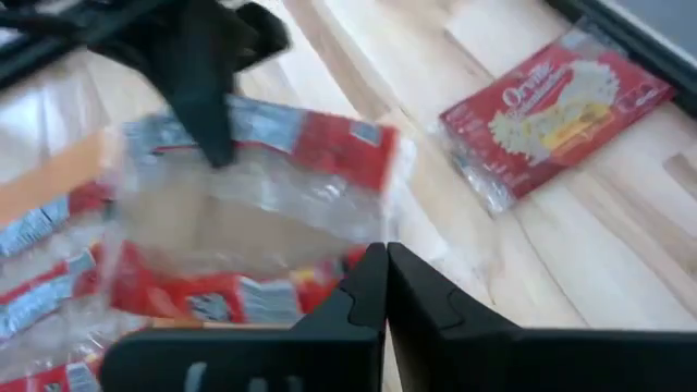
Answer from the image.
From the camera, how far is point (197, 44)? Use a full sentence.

The depth of point (197, 44) is 168 millimeters.

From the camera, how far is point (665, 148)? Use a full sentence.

The depth of point (665, 148) is 286 millimeters.

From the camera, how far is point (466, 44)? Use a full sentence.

The depth of point (466, 44) is 377 millimeters.

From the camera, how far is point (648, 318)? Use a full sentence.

The depth of point (648, 318) is 242 millimeters.

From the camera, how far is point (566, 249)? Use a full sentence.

The depth of point (566, 249) is 274 millimeters.

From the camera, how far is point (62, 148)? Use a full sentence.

The depth of point (62, 148) is 456 millimeters.

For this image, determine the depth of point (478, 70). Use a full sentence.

The range from the camera to point (478, 70) is 358 millimeters.

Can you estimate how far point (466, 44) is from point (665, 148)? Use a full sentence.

Between point (665, 148) and point (466, 44), the distance is 205 millimeters.

